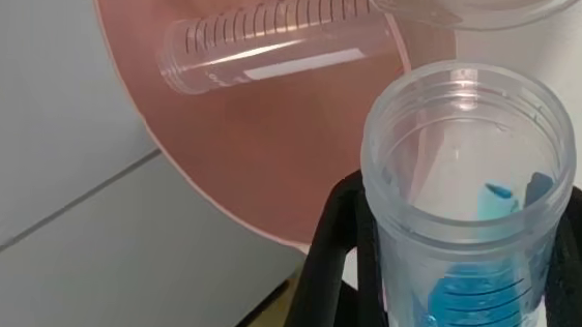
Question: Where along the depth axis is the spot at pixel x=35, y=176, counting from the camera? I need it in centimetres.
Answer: Approx. 40.7 centimetres

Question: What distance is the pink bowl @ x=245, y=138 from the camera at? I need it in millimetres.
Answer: Approx. 313 millimetres

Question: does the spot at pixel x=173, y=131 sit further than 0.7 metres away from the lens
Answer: No

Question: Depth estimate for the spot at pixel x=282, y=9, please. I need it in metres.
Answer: Approx. 0.263 metres

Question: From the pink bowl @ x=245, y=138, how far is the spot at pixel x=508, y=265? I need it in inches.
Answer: Approx. 8.6 inches

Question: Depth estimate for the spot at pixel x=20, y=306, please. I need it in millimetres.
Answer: Approx. 457 millimetres

